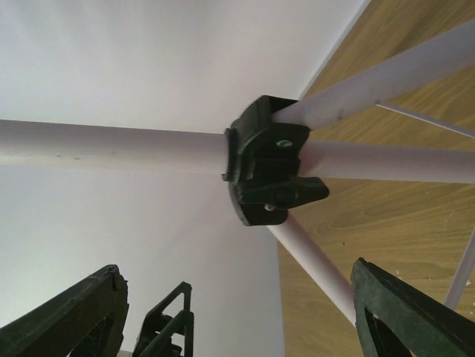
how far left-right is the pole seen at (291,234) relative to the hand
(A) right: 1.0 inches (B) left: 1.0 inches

A

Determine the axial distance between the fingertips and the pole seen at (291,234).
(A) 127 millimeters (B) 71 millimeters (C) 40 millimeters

C

